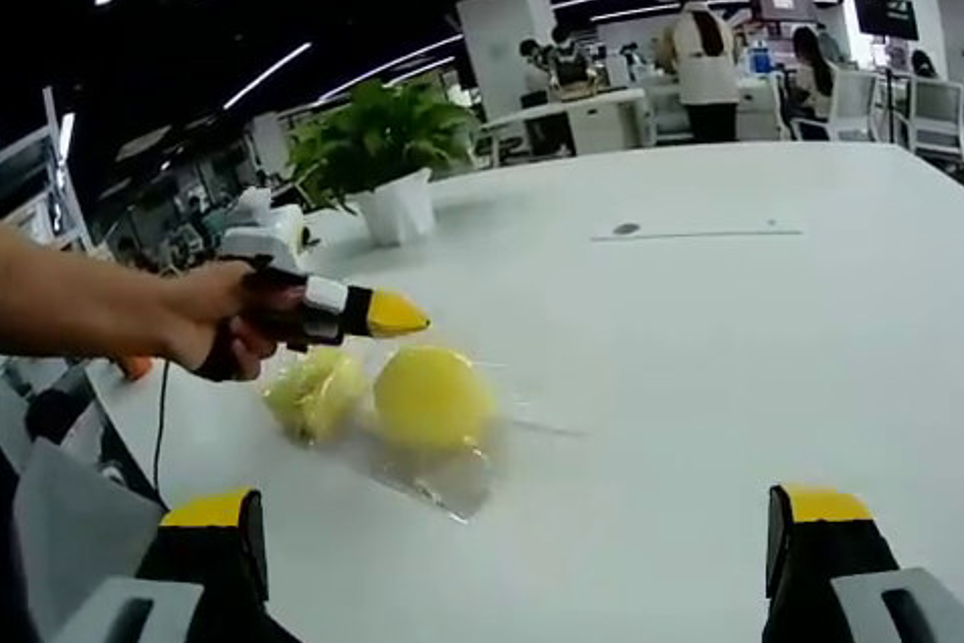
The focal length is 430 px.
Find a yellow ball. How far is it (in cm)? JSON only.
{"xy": [435, 405], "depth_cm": 29.9}
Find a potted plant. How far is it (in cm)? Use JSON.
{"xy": [372, 152], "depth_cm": 67.9}
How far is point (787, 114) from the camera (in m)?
2.259
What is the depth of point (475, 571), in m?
0.217
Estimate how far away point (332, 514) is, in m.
0.276
